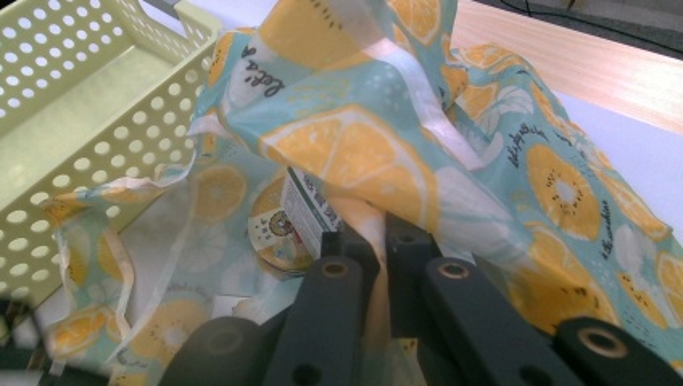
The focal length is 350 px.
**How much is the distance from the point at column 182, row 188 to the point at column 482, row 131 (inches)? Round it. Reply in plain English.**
The straight-line distance between the point at column 182, row 188 and the point at column 482, row 131 is 8 in.

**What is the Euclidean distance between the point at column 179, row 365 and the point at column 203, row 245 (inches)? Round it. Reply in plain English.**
The segment joining the point at column 179, row 365 and the point at column 203, row 245 has a length of 8 in.

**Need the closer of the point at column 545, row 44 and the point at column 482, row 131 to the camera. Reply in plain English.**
Of the point at column 545, row 44 and the point at column 482, row 131, nearest the camera position is the point at column 482, row 131.

